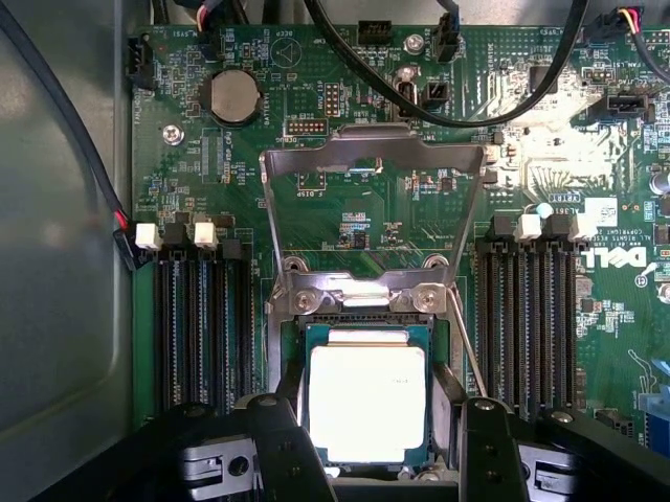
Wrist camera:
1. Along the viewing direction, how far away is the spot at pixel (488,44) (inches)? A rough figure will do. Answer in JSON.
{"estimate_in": 6}
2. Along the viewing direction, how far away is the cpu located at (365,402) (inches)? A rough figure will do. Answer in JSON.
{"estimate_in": 6}
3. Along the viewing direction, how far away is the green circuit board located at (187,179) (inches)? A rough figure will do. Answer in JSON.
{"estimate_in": 6}
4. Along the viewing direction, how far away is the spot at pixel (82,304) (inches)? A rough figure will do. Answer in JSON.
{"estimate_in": 5}
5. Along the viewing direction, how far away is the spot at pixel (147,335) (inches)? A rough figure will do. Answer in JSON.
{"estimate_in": 6}
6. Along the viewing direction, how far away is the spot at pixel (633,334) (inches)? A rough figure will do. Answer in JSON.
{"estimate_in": 6}
